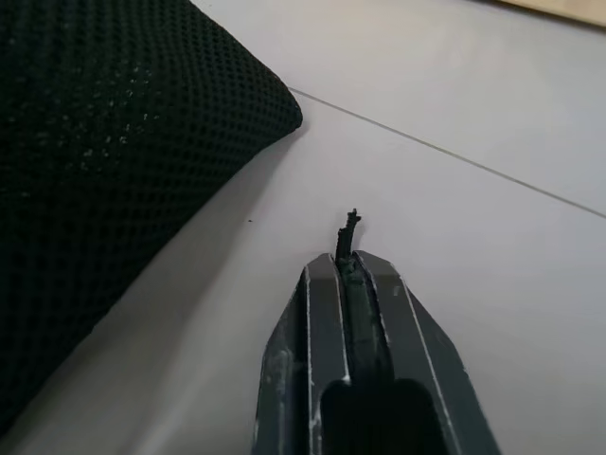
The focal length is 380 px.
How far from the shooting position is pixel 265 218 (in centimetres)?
11.7

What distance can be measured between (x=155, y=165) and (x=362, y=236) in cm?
6.1

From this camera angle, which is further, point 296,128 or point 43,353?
point 296,128

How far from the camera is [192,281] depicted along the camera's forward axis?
0.337 feet

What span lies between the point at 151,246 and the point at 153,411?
0.128ft

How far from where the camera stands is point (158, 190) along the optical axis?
9.2 cm

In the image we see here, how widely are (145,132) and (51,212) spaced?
0.027 m

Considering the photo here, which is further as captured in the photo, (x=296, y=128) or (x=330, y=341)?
(x=296, y=128)

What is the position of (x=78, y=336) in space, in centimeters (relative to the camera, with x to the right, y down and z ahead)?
(-4.9, 2.4, 8.2)

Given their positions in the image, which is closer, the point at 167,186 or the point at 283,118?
the point at 167,186

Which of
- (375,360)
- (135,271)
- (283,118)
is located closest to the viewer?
(375,360)

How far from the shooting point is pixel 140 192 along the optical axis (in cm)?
8.7

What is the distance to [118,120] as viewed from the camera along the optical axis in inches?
3.22

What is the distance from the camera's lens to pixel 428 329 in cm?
6.5

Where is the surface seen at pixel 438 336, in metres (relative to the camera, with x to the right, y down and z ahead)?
(0.024, 0.019, 0.064)

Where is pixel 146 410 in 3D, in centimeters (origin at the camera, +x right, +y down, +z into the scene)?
(-3.4, 4.1, 8.3)

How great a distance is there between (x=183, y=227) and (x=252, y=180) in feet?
0.093

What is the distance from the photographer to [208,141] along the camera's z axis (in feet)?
0.342

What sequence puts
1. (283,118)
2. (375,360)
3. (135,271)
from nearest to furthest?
(375,360)
(135,271)
(283,118)

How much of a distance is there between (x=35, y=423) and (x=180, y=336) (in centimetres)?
3.5

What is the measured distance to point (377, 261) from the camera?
0.085 meters

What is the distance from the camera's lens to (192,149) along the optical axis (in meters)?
0.099

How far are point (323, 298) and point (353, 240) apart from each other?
4.3cm
